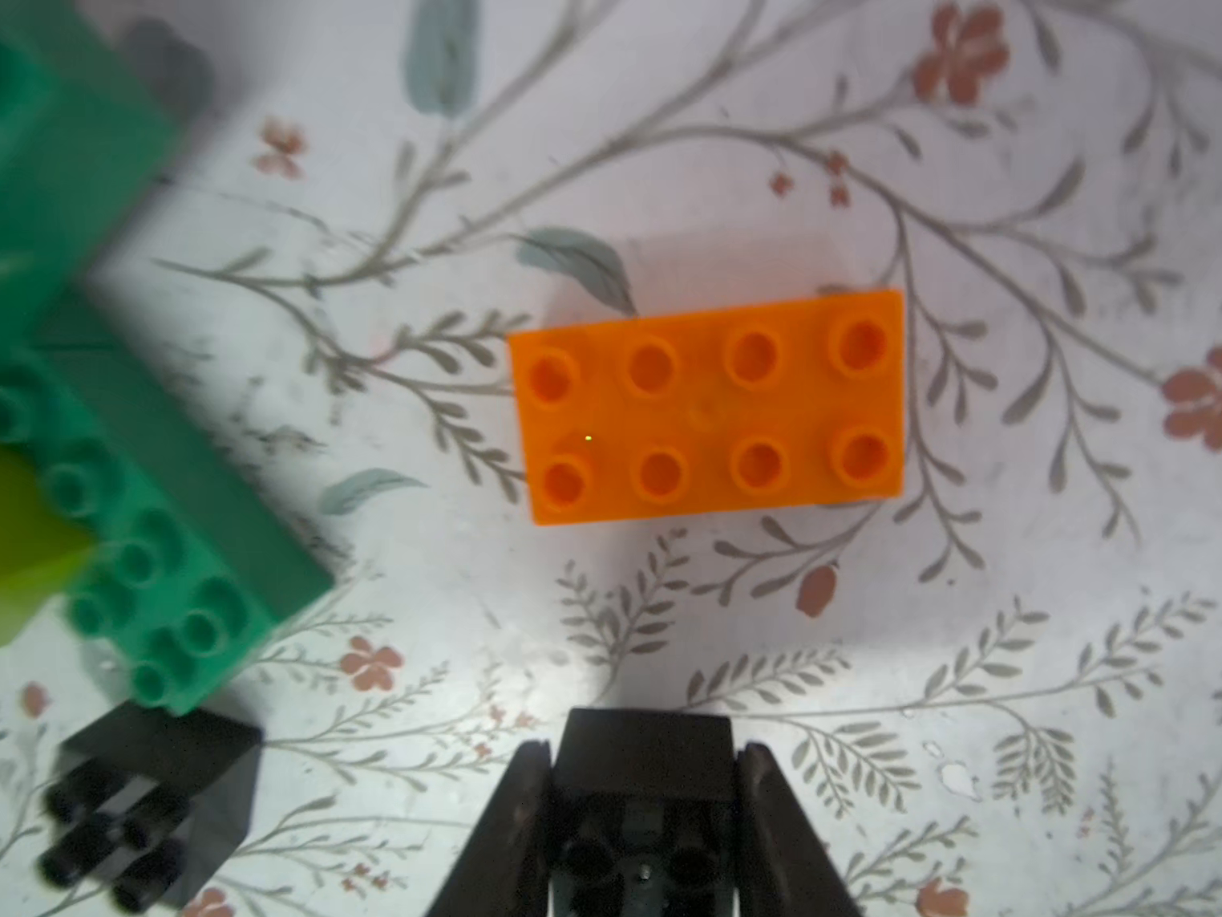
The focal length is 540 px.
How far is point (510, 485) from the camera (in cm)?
11.6
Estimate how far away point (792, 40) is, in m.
0.09
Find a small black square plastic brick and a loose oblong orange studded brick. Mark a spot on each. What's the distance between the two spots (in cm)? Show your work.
Small black square plastic brick: pixel (641, 801), depth ~ 8.3 cm
Loose oblong orange studded brick: pixel (708, 410), depth ~ 8.7 cm
Difference in the image plane ~ 5.8 cm
Depth difference = 8.7 - 8.3 = 0.4 cm
Distance = sqrt(difference in the image plane**2 + depth difference**2) = sqrt(5.8**2 + 0.4**2) = 5.8 cm
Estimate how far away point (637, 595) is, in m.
0.12
